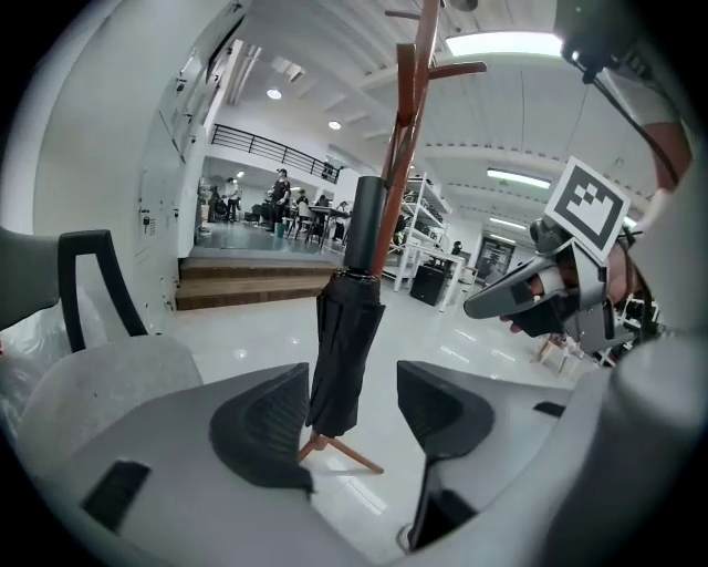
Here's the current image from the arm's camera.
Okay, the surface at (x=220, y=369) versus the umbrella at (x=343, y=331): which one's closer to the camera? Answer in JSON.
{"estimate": "umbrella at (x=343, y=331)"}

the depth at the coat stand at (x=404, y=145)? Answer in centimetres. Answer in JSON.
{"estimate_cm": 15.2}

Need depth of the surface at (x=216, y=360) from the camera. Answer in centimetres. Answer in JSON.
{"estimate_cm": 60.9}

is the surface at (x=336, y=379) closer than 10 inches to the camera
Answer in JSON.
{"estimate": true}

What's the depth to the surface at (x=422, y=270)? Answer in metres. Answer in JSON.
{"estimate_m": 2.314}

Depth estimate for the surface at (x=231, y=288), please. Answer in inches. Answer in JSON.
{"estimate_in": 43.3}

